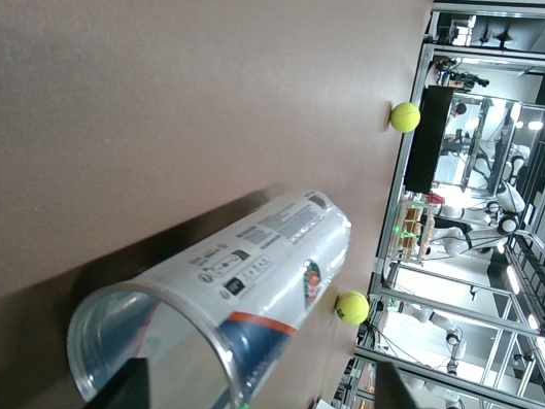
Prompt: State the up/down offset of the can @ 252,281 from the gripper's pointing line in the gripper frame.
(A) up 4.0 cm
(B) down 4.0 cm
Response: A

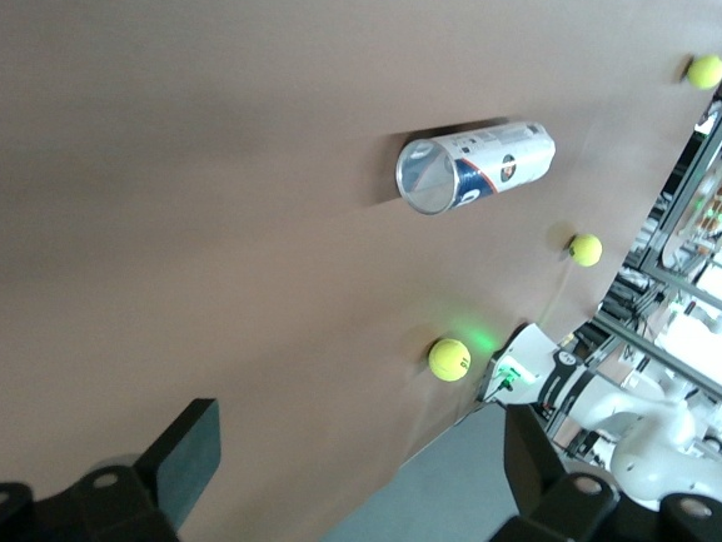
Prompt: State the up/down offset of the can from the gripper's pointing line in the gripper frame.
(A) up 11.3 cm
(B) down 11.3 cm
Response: A

